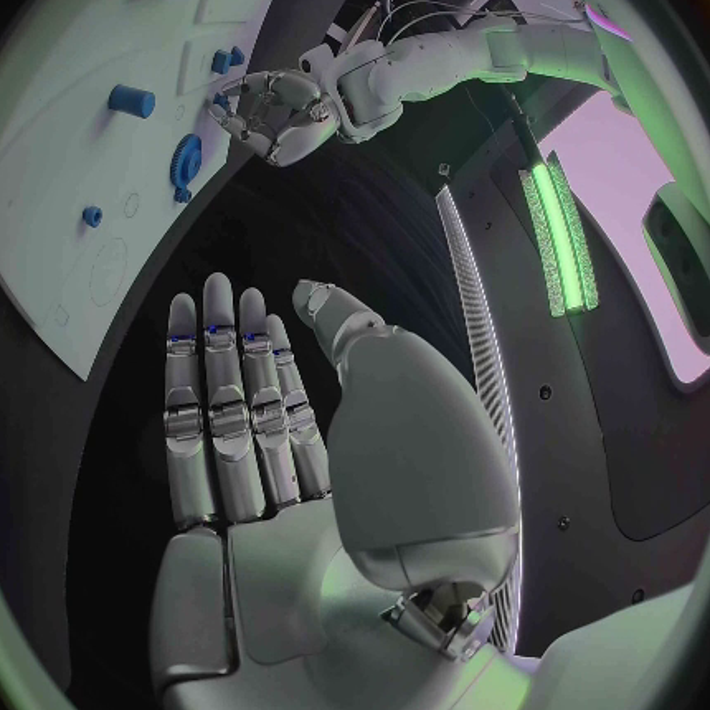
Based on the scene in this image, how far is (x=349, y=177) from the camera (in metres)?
1.511

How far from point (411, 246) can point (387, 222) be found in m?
0.319

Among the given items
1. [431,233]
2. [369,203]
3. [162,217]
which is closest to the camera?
[162,217]

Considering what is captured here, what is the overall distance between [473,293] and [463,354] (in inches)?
26.26

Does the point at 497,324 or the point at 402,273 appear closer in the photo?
the point at 402,273

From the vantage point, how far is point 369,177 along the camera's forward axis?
1.739m

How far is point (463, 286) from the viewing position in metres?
2.404

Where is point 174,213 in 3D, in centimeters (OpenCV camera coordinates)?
(-26.5, -17.4, 23.7)

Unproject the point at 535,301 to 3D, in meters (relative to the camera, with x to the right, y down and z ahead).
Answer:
(1.656, -0.407, 1.633)

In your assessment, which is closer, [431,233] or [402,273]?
[402,273]

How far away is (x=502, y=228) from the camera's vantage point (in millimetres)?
2030

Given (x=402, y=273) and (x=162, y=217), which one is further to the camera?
(x=402, y=273)

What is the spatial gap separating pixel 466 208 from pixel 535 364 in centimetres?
191.8

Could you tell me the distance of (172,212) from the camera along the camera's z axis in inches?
9.08

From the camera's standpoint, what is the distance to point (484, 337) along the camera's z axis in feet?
6.753

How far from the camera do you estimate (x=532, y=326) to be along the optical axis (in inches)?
64.34

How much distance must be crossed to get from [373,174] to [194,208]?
1.958 m

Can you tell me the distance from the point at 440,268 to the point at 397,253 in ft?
2.643

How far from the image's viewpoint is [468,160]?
262.9 cm

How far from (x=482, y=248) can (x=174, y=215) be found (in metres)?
2.809

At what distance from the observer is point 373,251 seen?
1432 millimetres

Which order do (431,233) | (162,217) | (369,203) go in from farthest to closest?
(431,233), (369,203), (162,217)

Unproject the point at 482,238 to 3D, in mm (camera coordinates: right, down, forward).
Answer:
(1523, -1109, 2267)
